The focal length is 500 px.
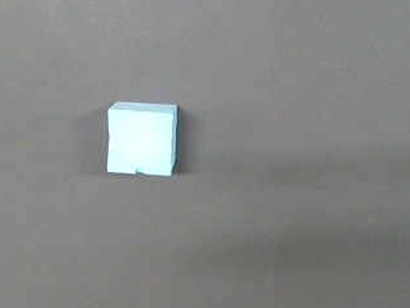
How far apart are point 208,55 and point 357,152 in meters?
0.186

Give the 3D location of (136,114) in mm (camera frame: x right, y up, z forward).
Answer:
(-63, 35, 470)

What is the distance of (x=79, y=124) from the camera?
1.744ft

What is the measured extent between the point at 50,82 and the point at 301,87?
0.257 m

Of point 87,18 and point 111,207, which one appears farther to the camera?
point 111,207

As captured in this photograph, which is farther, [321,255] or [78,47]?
[321,255]

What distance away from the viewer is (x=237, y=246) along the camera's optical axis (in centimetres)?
55.8

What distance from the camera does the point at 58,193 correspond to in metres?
0.545

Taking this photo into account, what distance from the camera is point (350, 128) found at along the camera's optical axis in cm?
53.2

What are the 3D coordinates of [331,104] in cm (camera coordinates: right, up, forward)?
(13.0, 5.0, 52.7)

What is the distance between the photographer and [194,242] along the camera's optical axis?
0.557m

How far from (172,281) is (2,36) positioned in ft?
1.032

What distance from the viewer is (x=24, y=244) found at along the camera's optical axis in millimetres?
557

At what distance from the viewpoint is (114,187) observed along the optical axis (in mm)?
544

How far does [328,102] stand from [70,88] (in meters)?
0.264

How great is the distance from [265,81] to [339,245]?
20.0 cm

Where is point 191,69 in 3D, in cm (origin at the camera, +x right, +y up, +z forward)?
(-1.3, 8.4, 52.0)

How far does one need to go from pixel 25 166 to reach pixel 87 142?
7.4 cm

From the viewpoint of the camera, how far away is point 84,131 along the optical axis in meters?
0.533

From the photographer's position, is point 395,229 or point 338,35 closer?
point 338,35

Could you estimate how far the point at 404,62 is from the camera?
0.519 metres
